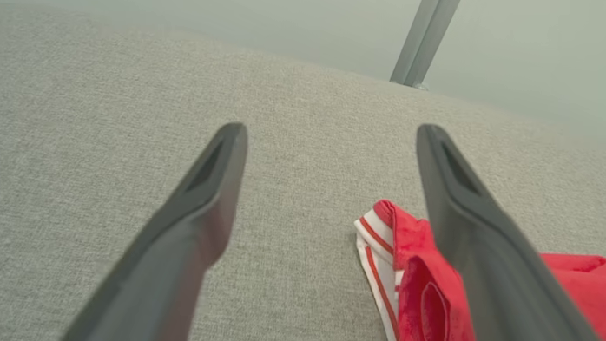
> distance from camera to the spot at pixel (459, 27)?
The spot at pixel (459, 27) sits about 719 mm away.
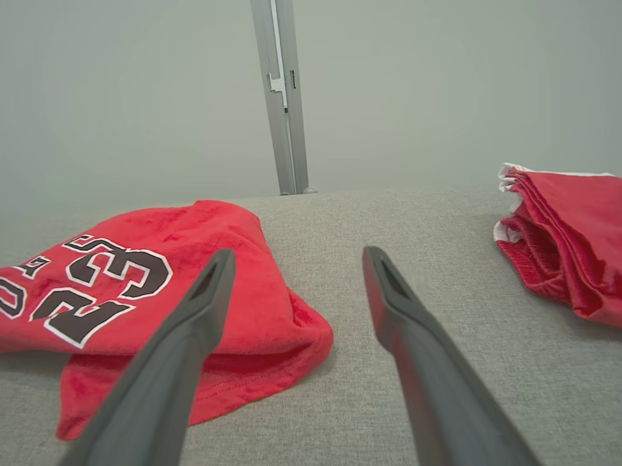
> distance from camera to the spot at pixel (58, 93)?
The spot at pixel (58, 93) sits about 592 mm away.
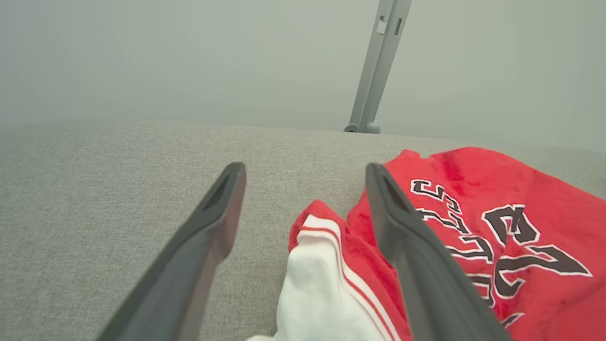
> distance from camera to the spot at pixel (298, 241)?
The spot at pixel (298, 241) sits about 177 mm away.
